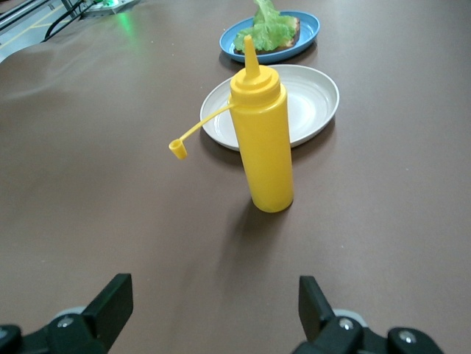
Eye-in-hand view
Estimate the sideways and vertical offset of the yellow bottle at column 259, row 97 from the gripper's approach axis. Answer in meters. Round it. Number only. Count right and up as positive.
(0.03, 0.11)
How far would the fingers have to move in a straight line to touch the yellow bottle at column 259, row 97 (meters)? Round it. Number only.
0.13
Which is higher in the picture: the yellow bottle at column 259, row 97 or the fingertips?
the yellow bottle at column 259, row 97
